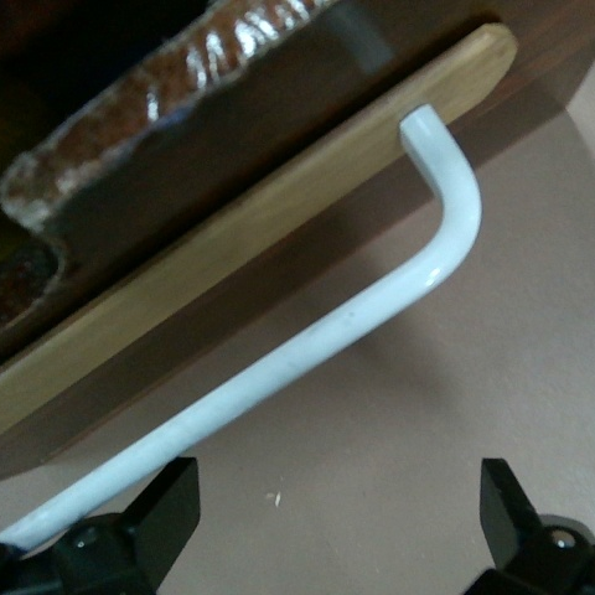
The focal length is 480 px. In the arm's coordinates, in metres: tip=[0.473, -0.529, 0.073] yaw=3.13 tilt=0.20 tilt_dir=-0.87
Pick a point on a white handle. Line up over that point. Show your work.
White handle: pixel (430, 145)
Where the gripper would land: (372, 432)
Gap right in the image ≈ 0.034 m
Gap up in the image ≈ 0.091 m
Image right, in the arm's axes = (cos(yaw), sin(yaw)) = (cos(3.13), sin(3.13)) = (-1.000, 0.012)
Image up, in the arm's axes = (-sin(yaw), cos(yaw)) = (-0.012, -1.000)
Move = gap right × image right + gap up × image up = 0.034 × (-1.000, 0.012) + 0.091 × (-0.012, -1.000) = (-0.035, -0.091) m
Target = tip + move = (0.473, -0.529) + (-0.035, -0.091) = (0.438, -0.620) m
Length of the move = √((-0.035)² + (-0.091)²) = 0.097 m
Lined up before the move (within 0.02 m)? 0.097 ≥ 0.02, so no
